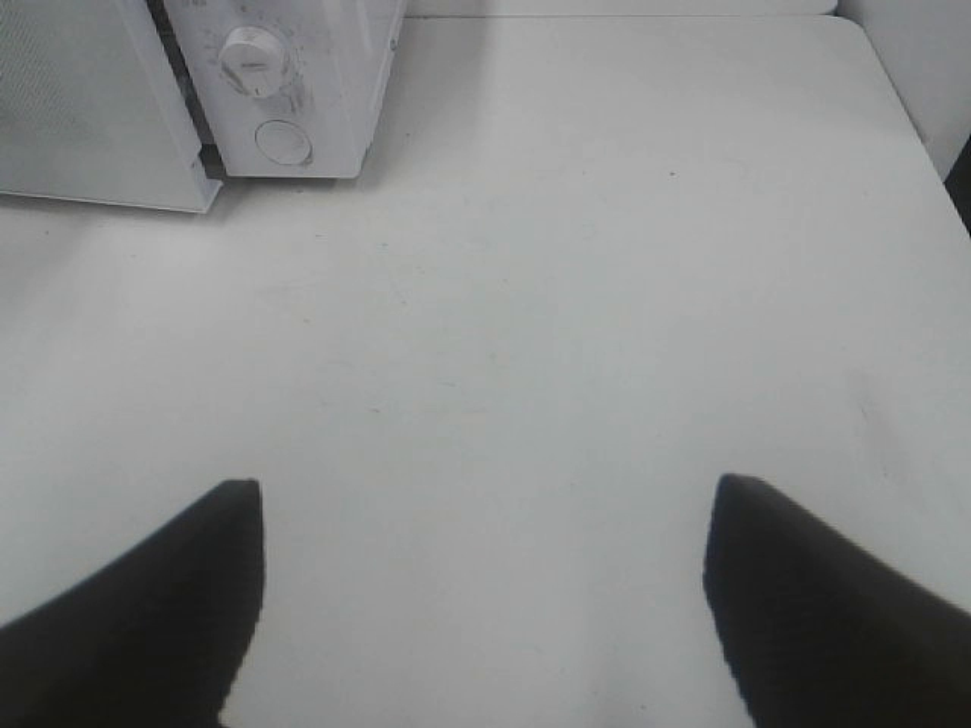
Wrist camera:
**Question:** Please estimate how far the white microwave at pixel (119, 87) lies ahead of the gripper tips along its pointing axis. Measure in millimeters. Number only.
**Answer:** 388

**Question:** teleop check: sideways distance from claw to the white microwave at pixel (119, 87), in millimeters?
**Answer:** 213 to the left

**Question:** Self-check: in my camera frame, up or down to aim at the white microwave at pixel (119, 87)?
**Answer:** up

